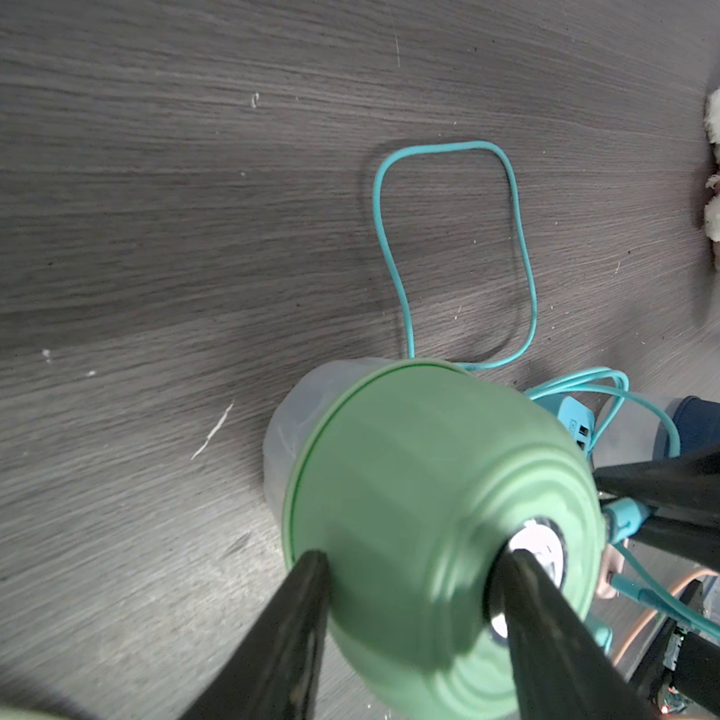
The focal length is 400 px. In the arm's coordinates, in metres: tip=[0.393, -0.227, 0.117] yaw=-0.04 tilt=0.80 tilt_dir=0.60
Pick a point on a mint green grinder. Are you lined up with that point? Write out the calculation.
Mint green grinder: pixel (437, 463)
Where the gripper would land if lowered vertically: (411, 574)
Gap right in the picture ≈ 0.000 m
Gap up in the picture ≈ 0.027 m
Picture right, in the arm's axes = (cos(yaw), sin(yaw)) = (cos(-0.04), sin(-0.04)) = (0.999, -0.040)
Picture up, in the arm's axes = (-sin(yaw), cos(yaw)) = (0.040, 0.999)
Move = gap right · picture right + gap up · picture up = 0.000 · (0.999, -0.040) + 0.027 · (0.040, 0.999) = (0.001, 0.027) m
Goal = tip + move = (0.393, -0.227) + (0.001, 0.027) = (0.394, -0.200) m
Distance to move = √(0.001² + 0.027²) = 0.027 m
Lined up (within 0.02 m)? 0.027 ≥ 0.02, so no
